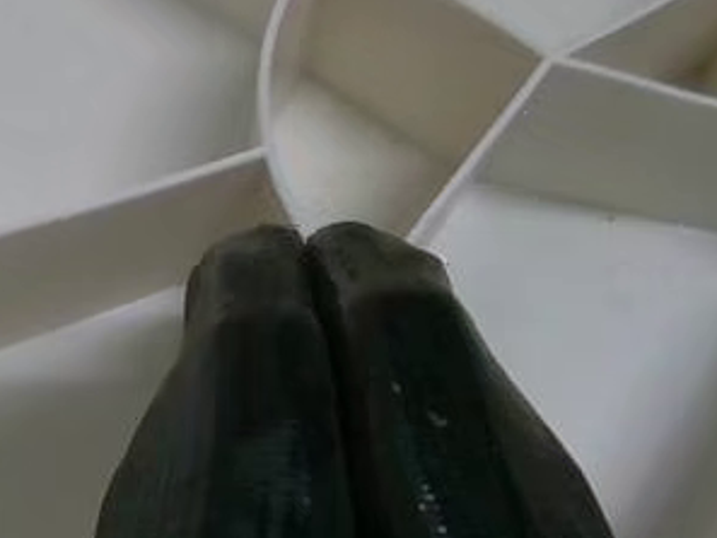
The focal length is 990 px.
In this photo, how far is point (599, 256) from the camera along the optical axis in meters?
0.143

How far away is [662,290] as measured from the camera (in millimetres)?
143

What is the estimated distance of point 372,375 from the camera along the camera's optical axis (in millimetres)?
70

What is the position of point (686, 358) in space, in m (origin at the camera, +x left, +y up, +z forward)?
(-0.044, -0.012, 0.140)

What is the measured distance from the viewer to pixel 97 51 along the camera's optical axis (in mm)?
148

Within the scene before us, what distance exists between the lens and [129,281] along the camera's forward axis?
0.111 m

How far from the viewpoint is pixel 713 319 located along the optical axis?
142 millimetres

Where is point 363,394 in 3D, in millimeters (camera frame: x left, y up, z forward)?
(0, -9, 68)

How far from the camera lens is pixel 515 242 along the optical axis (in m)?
0.138

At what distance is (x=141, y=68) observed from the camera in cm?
14.9

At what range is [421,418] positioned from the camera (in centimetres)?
6.5
